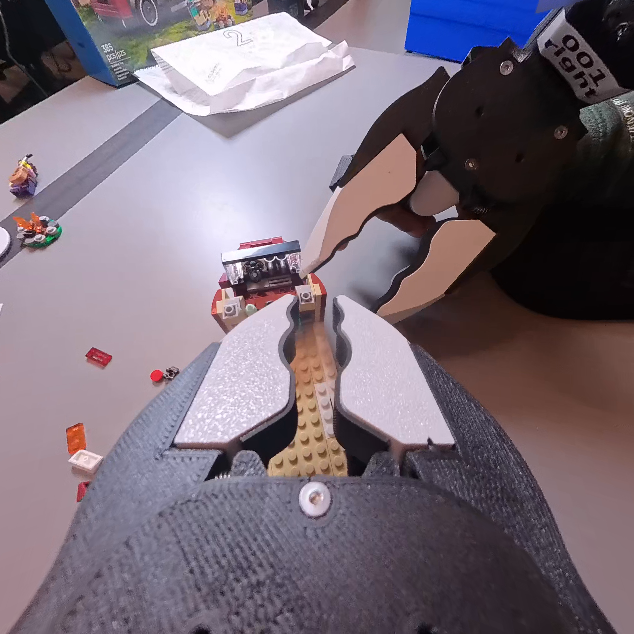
From where this photo was taken, how far away is point (382, 209)? Round it. around 15cm
From where this photo was taken, how far away is point (35, 345)? Round it. around 20cm
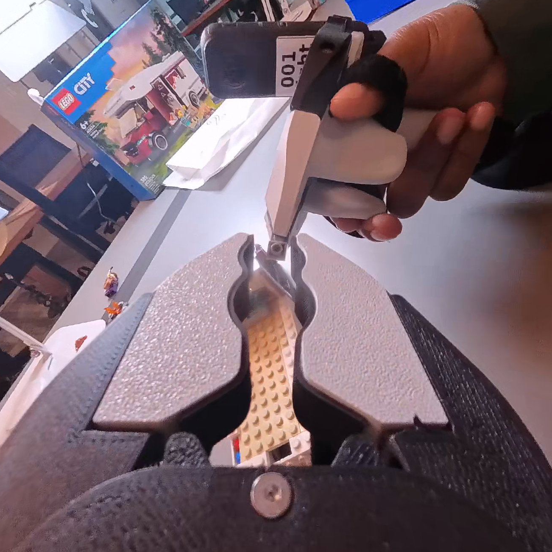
From where this photo was taken, how far away is point (440, 218)? Round it. around 24cm
From where this photo was taken, how far away is point (482, 213)? Round it. around 23cm
